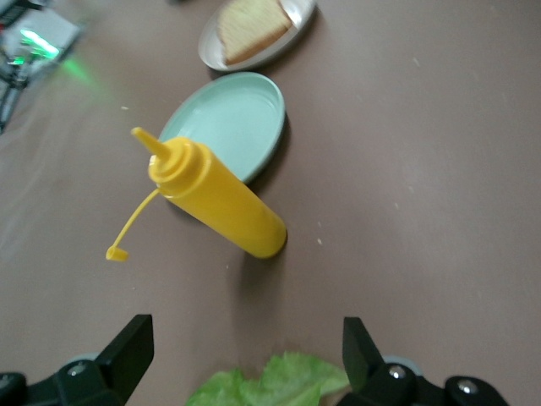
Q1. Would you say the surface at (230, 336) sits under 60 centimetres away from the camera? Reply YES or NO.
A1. YES

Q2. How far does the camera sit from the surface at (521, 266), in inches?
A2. 9.1 inches

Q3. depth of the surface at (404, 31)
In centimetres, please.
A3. 38.1 centimetres

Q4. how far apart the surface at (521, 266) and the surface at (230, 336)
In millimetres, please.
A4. 247 millimetres

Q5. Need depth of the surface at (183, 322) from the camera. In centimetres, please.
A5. 34.3 centimetres

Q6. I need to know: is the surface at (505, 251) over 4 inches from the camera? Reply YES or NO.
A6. YES

